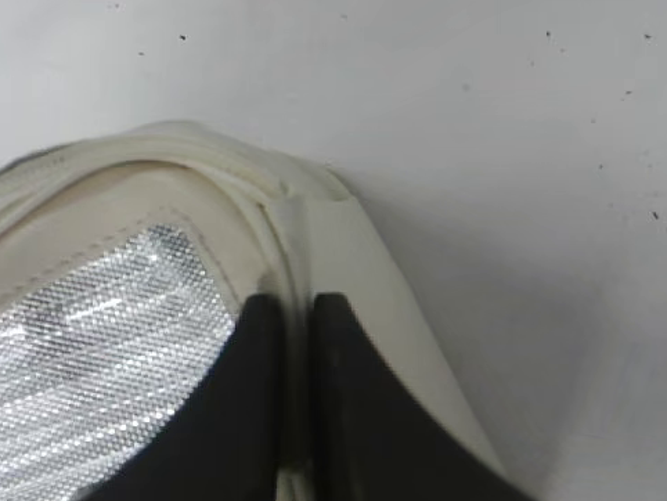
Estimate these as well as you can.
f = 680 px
Not the pixel distance, the real one: how far is the point at (609, 353) from the point at (339, 431)?
(a) 17.2 cm
(b) 6.2 cm
(c) 12.2 cm
(d) 8.7 cm

(a) 17.2 cm

How far does the camera sit from the point at (465, 50)?
(a) 22.5 cm
(b) 189.2 cm
(c) 45.7 cm
(d) 93.0 cm

(a) 22.5 cm

How much deeper does the point at (609, 353) sit in the image than the point at (339, 431)?
(a) 14.7 cm
(b) 23.5 cm

(a) 14.7 cm

depth from camera for the point at (576, 296)
(a) 36.1 cm
(b) 14.2 cm
(c) 22.7 cm
(d) 8.9 cm

(c) 22.7 cm

Can you tell if the point at (638, 273) is more than 50 cm away from the camera?
(a) Yes
(b) No

(b) No

